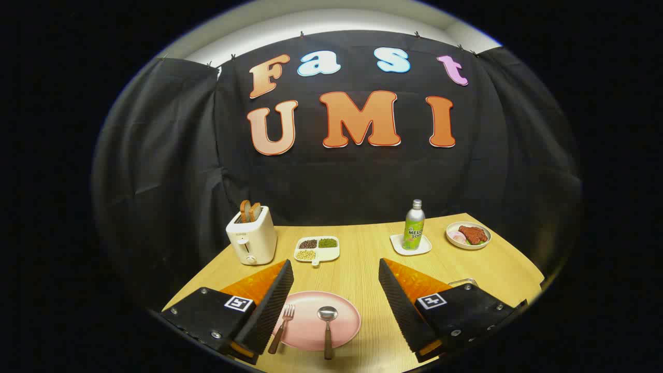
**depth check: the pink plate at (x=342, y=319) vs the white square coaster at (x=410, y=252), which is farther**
The white square coaster.

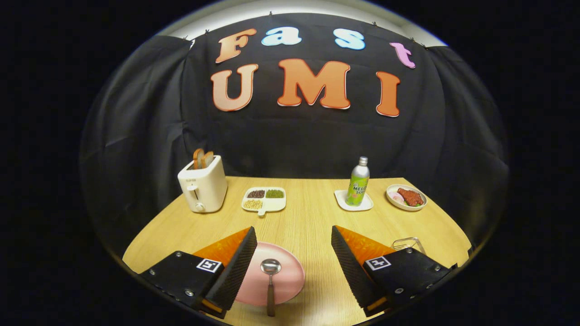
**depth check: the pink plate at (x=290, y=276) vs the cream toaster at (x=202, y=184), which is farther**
The cream toaster.

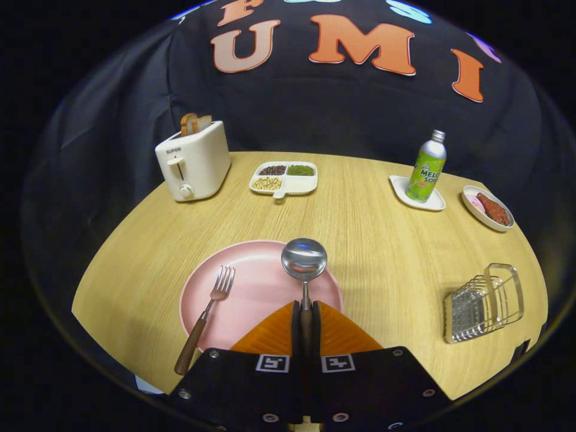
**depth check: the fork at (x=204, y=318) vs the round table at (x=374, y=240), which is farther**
The round table.

